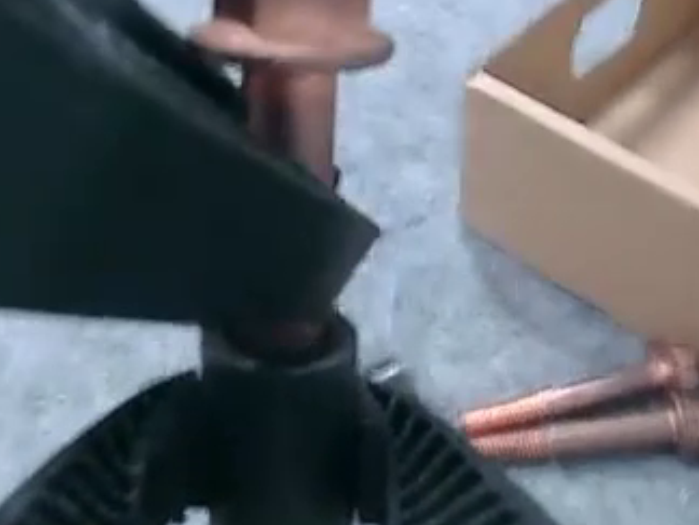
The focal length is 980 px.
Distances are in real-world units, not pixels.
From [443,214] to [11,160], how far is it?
0.262 metres

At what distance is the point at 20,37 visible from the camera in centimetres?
7.5

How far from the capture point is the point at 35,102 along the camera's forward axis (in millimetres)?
79

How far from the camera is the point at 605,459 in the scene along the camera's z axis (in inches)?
10.95

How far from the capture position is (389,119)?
0.367 metres

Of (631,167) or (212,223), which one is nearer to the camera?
(212,223)

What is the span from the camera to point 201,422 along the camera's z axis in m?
0.123

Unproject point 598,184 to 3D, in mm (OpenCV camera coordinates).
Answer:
(70, -22, 275)

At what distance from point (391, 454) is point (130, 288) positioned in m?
0.037

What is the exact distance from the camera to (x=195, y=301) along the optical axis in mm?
108

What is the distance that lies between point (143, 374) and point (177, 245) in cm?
20.8

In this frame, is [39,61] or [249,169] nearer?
[39,61]

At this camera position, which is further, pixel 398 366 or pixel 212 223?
pixel 398 366

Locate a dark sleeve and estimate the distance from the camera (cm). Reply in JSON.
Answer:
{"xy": [283, 500], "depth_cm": 12.3}

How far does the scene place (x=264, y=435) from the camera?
11.9 cm

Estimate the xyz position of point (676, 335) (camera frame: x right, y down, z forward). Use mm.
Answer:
(96, 21, 290)

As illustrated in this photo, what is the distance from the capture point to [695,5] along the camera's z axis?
38.0cm
